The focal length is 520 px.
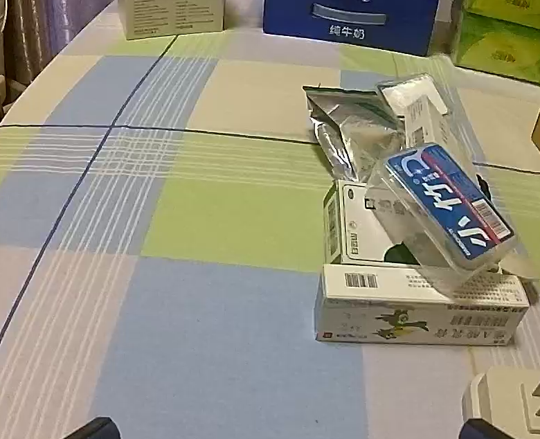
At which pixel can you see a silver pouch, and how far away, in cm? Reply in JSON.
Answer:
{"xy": [350, 129], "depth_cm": 41.3}

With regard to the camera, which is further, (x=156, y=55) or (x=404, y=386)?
(x=156, y=55)

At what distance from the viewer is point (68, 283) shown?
316mm

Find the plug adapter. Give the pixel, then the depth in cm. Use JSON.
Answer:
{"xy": [527, 402], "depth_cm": 23.0}

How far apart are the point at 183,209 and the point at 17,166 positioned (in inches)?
6.64

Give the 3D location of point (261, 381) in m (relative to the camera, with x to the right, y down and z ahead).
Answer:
(-0.005, 0.087, 0.270)

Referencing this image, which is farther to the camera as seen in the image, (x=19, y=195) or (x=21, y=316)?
(x=19, y=195)

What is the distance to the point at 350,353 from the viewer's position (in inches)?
11.31

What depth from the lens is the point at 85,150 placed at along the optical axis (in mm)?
441

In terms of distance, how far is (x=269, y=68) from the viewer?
591mm

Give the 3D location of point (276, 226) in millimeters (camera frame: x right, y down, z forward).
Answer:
(5, 5, 373)

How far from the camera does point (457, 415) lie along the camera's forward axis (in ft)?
0.844

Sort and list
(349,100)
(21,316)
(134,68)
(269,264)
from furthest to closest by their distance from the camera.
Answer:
(134,68)
(349,100)
(269,264)
(21,316)

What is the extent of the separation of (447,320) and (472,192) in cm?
7.7

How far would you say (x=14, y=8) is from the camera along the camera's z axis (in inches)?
57.73

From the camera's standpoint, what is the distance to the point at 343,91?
0.466 m

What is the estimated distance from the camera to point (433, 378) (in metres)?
0.277

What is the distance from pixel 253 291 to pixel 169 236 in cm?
7.7

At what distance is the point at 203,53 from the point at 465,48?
343mm
